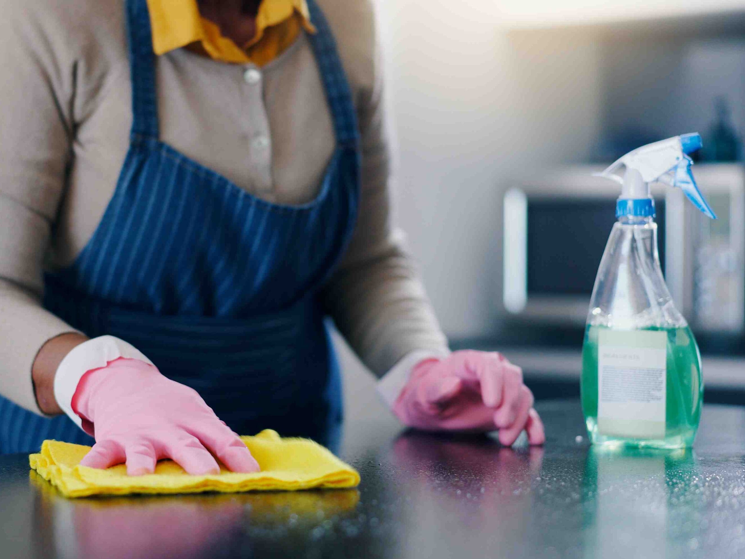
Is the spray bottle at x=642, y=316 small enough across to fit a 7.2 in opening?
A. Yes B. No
A. Yes
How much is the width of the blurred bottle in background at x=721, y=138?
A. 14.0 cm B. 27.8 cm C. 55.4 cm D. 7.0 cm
D. 7.0 cm
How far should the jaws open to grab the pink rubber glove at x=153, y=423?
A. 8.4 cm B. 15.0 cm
A. 8.4 cm
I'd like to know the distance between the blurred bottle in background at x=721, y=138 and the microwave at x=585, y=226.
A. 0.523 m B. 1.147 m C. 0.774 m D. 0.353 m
D. 0.353 m
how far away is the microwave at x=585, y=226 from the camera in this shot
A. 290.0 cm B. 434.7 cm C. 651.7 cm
A. 290.0 cm
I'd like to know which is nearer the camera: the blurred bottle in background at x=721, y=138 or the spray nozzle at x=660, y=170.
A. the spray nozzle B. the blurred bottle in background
A. the spray nozzle
